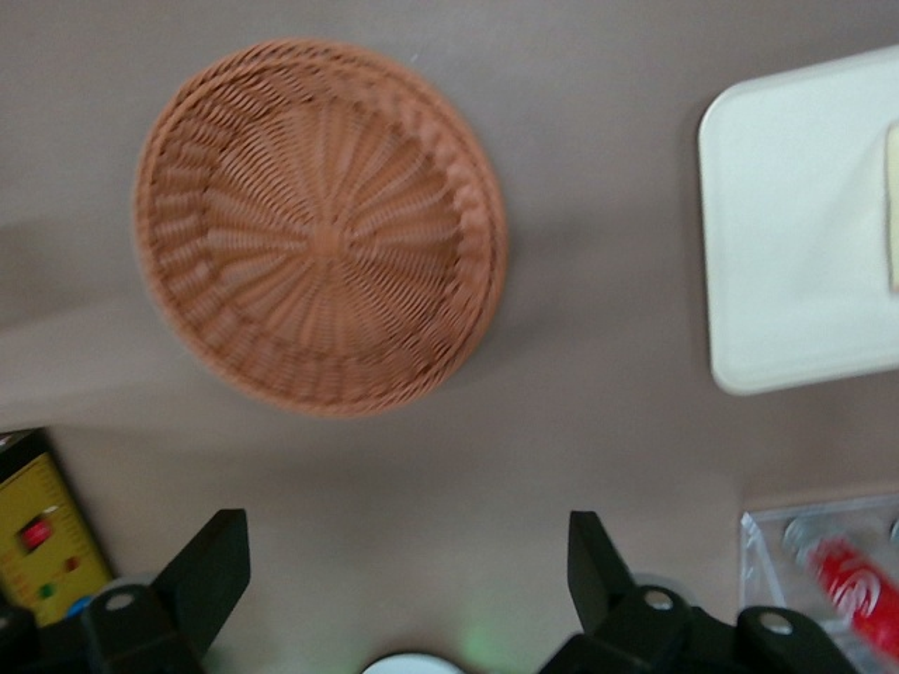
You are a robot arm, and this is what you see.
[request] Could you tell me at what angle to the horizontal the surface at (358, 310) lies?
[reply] Around 3 deg.
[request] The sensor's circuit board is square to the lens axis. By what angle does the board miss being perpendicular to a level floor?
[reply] Around 69 deg.
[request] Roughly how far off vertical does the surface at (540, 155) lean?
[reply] Around 90 deg.
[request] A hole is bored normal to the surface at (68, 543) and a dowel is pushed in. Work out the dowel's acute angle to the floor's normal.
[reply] Around 86 deg.
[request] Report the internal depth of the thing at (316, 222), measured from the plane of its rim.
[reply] Around 5 centimeters.
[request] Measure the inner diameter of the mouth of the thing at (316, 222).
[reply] Around 28 centimeters.
